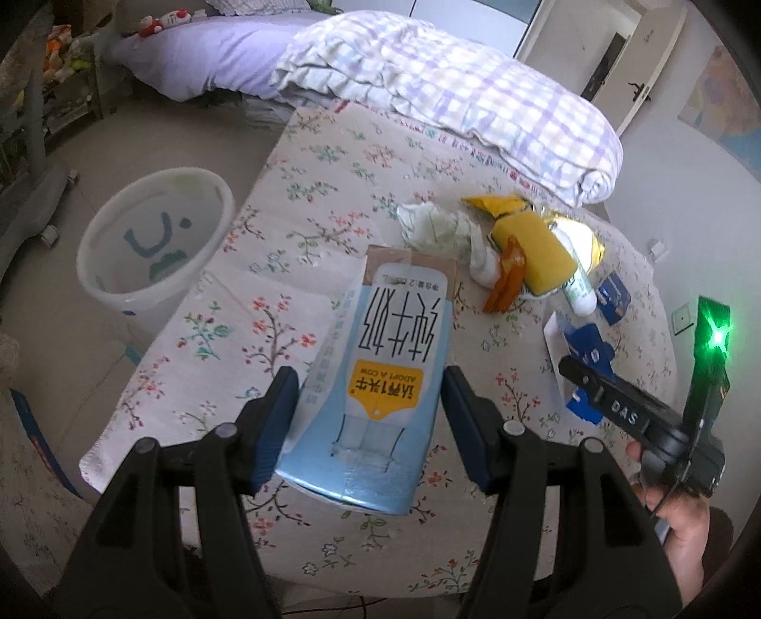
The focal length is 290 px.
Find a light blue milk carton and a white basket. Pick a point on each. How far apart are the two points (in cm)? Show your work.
Light blue milk carton: at (357, 439), depth: about 9.2 cm
White basket: at (146, 245), depth: about 30.7 cm
Gap across the image: about 32.0 cm
Depth gap = 30.7 - 9.2 = 21.5 cm
Straight-line distance = sqrt(gap across the image^2 + depth gap^2) = sqrt(32.0^2 + 21.5^2) = 38.6 cm
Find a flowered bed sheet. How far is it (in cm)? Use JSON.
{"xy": [260, 310], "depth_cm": 19.9}
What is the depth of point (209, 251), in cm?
21.5
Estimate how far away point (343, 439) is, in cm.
9.3
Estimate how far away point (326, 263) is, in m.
0.236
